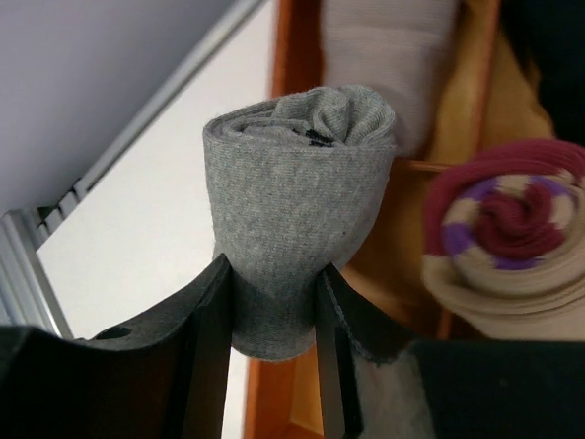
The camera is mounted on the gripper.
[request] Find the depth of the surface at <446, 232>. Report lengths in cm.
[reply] It's 12.5 cm away.
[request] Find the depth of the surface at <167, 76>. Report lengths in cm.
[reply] It's 28.5 cm away.
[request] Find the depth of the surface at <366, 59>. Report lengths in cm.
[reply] It's 14.6 cm away.
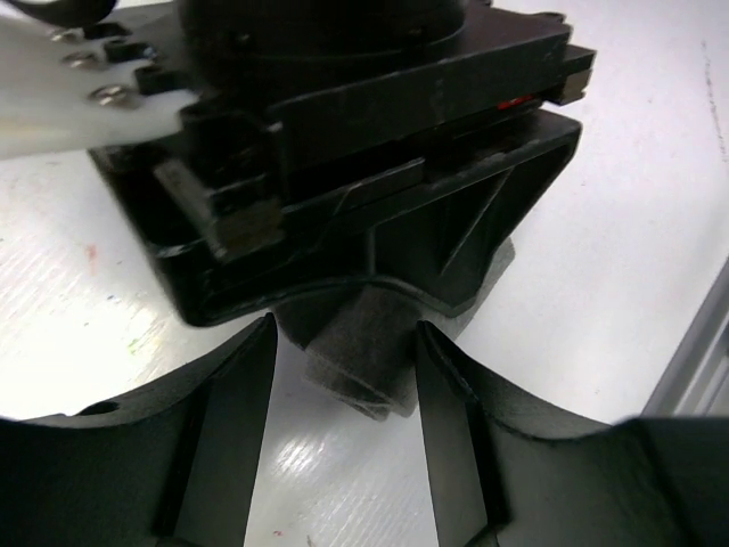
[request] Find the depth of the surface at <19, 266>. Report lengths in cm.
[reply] It's 16.2 cm away.
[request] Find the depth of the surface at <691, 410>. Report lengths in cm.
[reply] It's 23.3 cm away.
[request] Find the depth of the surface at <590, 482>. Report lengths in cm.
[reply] It's 4.1 cm away.
